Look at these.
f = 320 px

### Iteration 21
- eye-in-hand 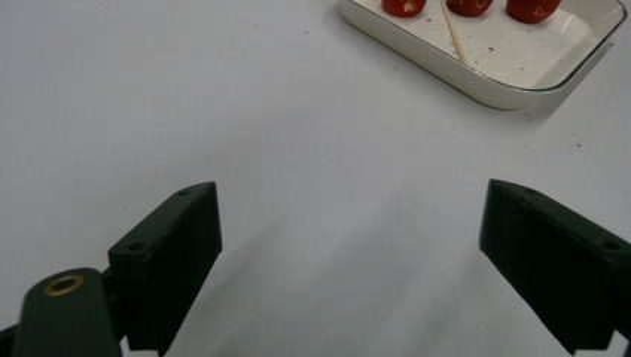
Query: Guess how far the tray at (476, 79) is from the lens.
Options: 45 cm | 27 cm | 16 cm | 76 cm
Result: 16 cm

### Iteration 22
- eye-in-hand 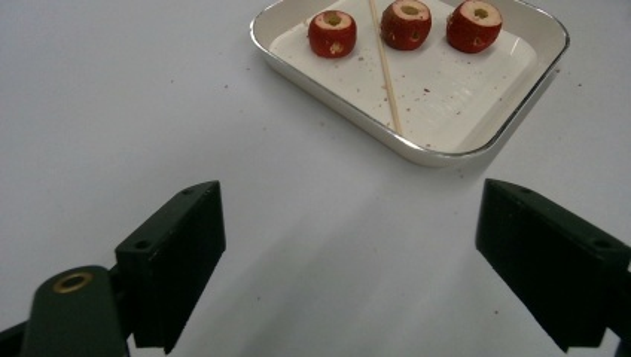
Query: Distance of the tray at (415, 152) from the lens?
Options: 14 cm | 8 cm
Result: 14 cm
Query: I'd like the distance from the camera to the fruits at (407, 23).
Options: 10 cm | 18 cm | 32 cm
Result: 18 cm
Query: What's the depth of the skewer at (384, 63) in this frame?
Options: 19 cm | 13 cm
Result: 19 cm
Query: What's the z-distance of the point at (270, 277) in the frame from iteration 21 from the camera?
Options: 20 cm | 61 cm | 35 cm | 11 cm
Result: 11 cm
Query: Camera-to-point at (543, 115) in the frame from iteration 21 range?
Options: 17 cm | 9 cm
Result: 17 cm
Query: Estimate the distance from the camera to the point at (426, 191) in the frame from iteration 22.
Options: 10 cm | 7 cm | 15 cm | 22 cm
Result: 15 cm
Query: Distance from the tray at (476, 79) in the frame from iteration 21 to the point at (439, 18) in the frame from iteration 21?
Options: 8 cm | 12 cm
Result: 8 cm
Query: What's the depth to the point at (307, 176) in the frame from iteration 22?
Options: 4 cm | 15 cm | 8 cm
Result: 15 cm
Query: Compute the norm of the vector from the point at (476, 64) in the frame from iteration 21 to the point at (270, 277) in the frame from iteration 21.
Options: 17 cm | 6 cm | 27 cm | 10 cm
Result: 17 cm
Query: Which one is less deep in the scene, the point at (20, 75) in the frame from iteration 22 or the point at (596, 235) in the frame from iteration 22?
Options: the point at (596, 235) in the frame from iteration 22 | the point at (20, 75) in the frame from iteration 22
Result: the point at (596, 235) in the frame from iteration 22
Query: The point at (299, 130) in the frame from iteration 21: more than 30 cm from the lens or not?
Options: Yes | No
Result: No
